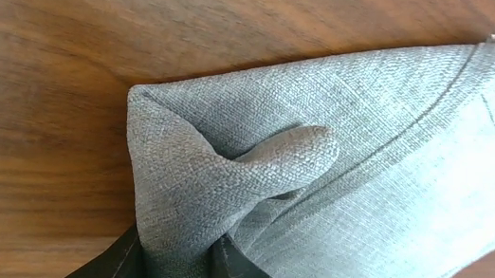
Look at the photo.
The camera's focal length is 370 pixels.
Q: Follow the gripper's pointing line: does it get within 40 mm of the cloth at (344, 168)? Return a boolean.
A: False
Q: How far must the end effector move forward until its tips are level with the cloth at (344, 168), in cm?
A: 2.6 cm.
